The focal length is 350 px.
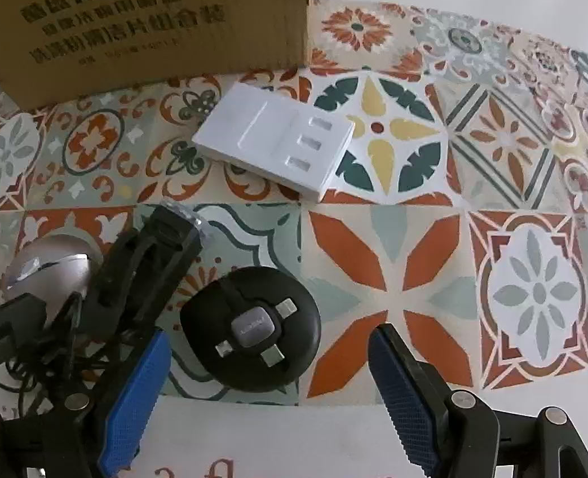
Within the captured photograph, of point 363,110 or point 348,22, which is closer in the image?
point 363,110

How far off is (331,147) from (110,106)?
0.523ft

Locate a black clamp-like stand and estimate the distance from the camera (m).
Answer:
(145, 275), 0.142 m

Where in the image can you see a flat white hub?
(274, 140)

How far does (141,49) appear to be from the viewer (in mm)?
177

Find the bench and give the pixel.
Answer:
(545, 22)

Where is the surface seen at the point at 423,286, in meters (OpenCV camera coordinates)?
(0.065, 0.024, 0.165)

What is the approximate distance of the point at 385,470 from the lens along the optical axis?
0.447ft

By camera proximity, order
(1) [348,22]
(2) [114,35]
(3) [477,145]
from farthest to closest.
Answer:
1. (1) [348,22]
2. (3) [477,145]
3. (2) [114,35]

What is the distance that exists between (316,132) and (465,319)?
0.123 m

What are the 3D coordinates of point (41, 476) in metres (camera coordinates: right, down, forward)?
(-0.147, 0.143, 0.128)

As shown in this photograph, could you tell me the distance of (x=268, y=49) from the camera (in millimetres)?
190

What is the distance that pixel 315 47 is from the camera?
0.219 meters

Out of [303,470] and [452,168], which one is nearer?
[303,470]

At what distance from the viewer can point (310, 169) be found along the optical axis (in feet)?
0.548

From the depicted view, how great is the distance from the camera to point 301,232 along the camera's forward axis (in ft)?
0.573

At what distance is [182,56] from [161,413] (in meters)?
0.206

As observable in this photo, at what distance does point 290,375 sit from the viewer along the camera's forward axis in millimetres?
133

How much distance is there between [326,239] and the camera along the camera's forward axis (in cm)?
17.3

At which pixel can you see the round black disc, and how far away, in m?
(250, 332), 0.133 m

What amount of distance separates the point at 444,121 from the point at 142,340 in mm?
204
